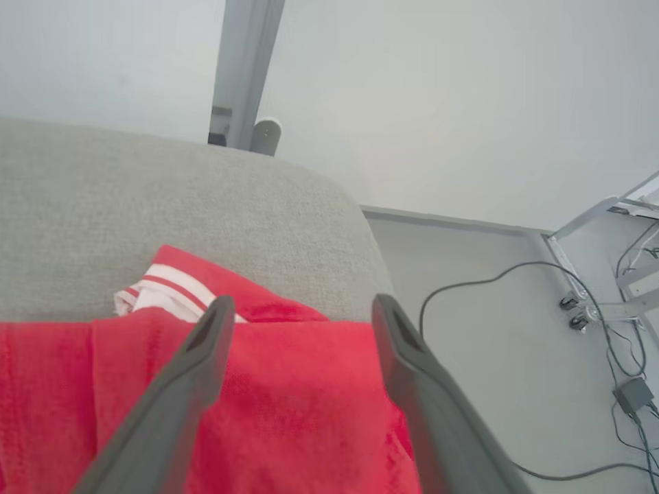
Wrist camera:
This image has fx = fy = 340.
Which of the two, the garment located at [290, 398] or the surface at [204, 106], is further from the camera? the surface at [204, 106]
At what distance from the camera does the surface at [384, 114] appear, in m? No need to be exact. 0.59 m, roughly.
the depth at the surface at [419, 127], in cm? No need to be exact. Maybe 64 cm.
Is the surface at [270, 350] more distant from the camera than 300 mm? No
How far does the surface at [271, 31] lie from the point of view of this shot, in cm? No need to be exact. 41 cm.
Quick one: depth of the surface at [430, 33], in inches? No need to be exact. About 19 in from the camera.
